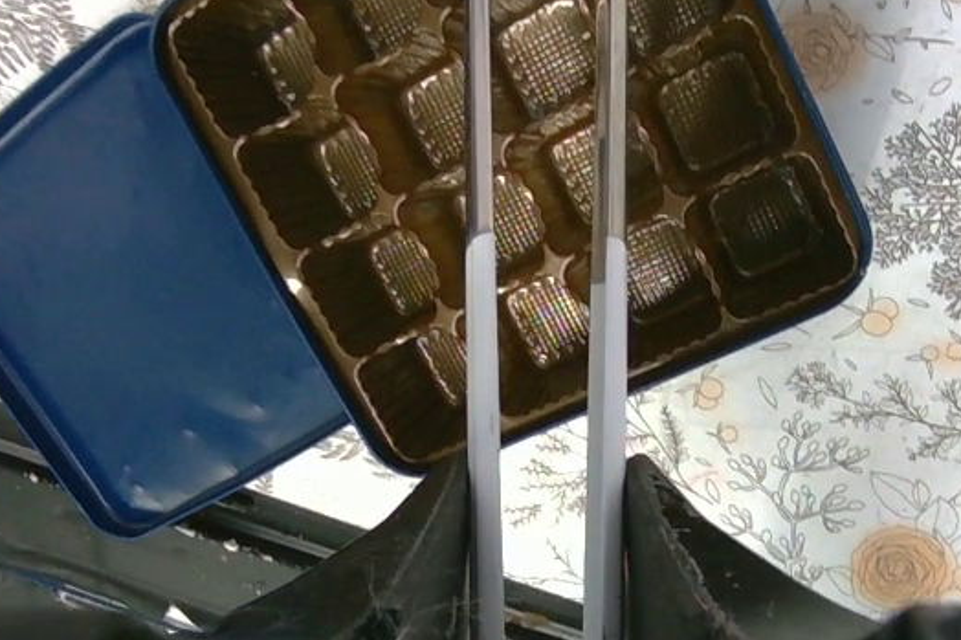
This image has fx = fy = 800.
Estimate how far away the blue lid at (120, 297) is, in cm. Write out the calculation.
Actual size ≈ 19.2 cm
Edges: (11, 107), (231, 488)
Size in pixels = √((231 − 11)² + (488 − 107)²) = 440 px
Distance from the camera = focal length × actual size ÷ size in pixels = 800 × 19.2 ÷ 440 = 34.9 cm
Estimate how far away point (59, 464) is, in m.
0.389
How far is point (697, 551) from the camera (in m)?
0.093
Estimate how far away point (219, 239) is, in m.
0.340
